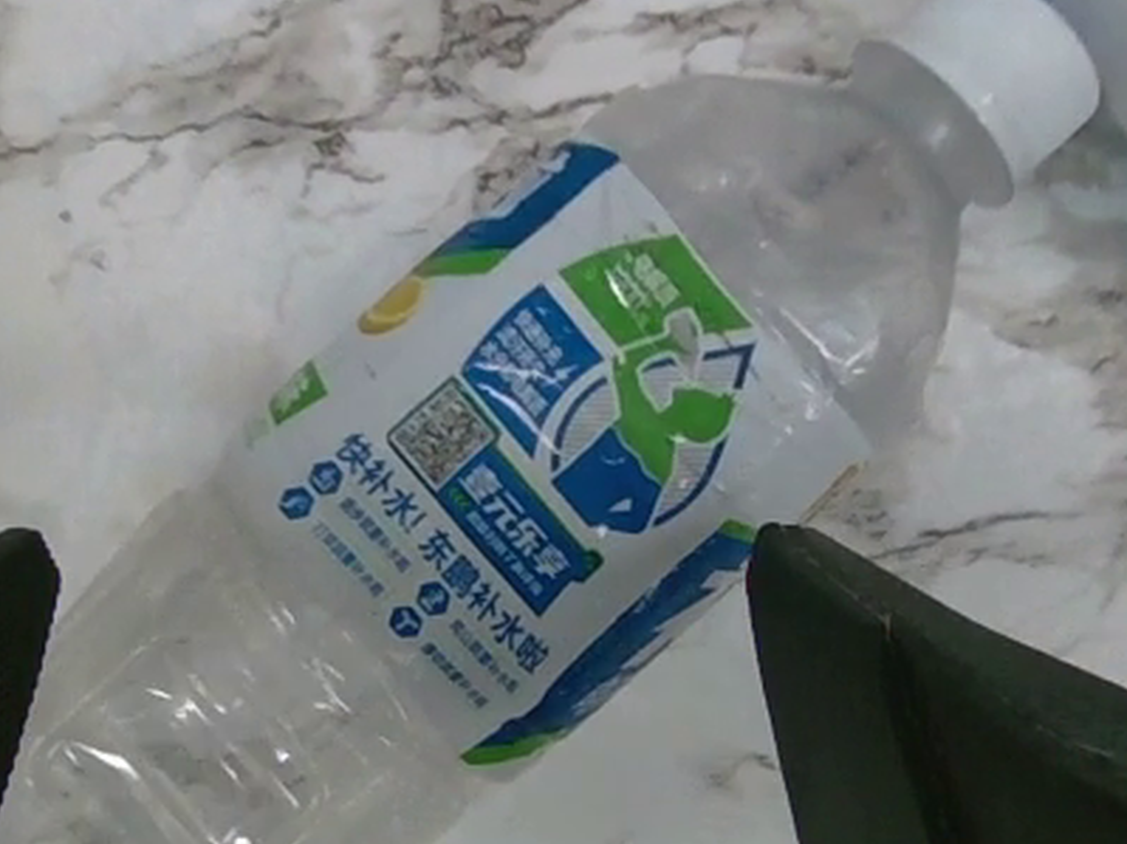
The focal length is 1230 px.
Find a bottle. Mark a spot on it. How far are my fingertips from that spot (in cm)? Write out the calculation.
Where the fingertips would meet: at (397, 554), depth ≈ 14.9 cm
Bottle: at (608, 393), depth ≈ 16.0 cm
Ahead = object depth - fingertip depth = 16.0 - 14.9 = 1.1 cm
Right of the fingertips ≈ 2.7 cm
Down from the fingertips ≈ -2.0 cm
Total distance = √(ahead² + right² + down²) = √(1.1² + 2.7² + (-2.0)²) = 3.5 cm
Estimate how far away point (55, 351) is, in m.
0.24
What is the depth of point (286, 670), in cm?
16.8
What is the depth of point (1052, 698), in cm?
9.2
